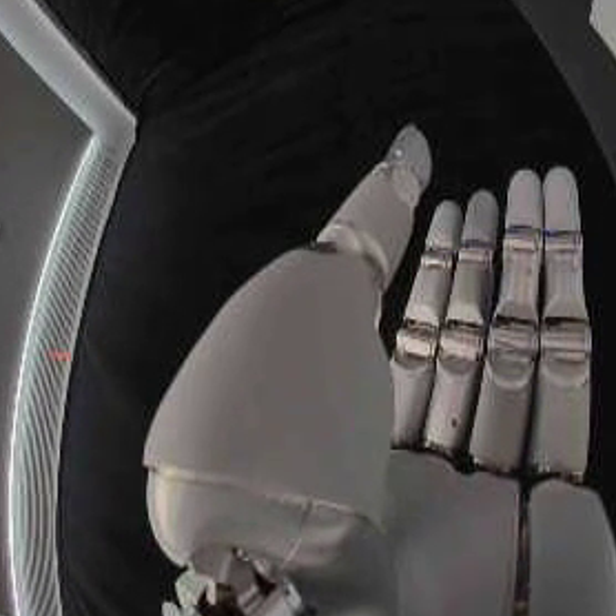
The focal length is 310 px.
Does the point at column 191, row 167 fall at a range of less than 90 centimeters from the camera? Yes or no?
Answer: no
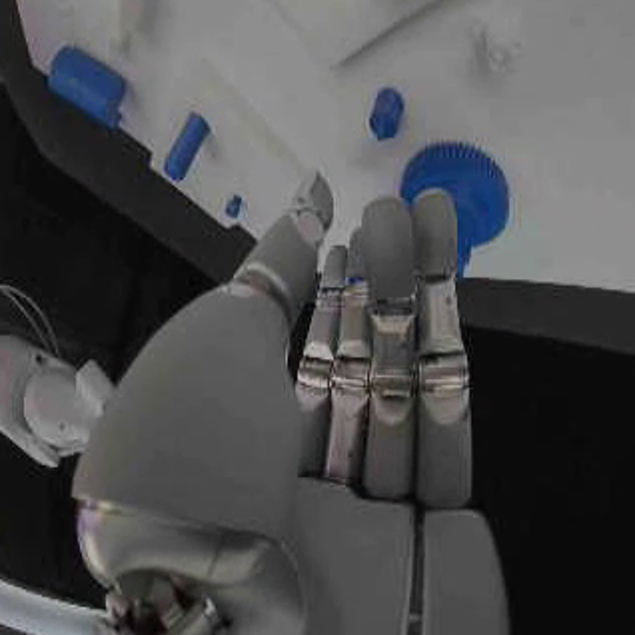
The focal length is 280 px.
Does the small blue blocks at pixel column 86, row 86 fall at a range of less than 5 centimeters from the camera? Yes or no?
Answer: no
